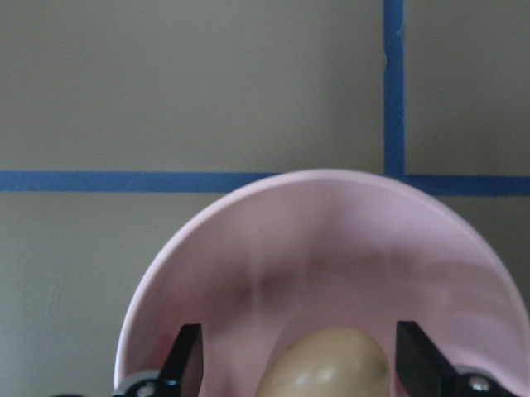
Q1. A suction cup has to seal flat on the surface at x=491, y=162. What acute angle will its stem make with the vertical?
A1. 0 deg

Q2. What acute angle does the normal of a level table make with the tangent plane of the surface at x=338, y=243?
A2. 58 deg

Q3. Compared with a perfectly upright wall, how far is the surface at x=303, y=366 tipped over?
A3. 51 deg

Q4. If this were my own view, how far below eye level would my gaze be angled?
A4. 88 deg

